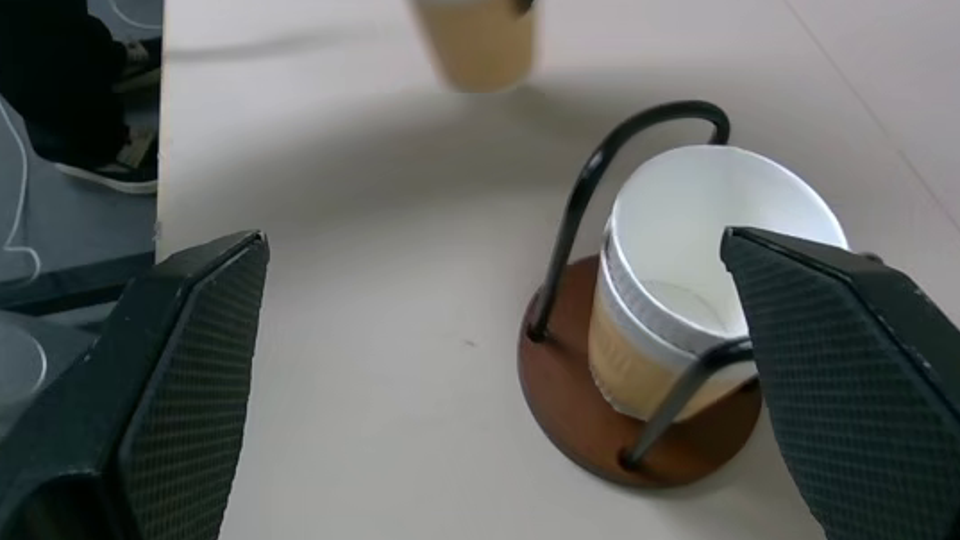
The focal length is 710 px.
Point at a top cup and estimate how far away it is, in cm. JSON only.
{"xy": [690, 192], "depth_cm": 22.6}
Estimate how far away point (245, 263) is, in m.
0.093
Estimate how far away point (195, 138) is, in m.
0.387
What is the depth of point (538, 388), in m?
0.300
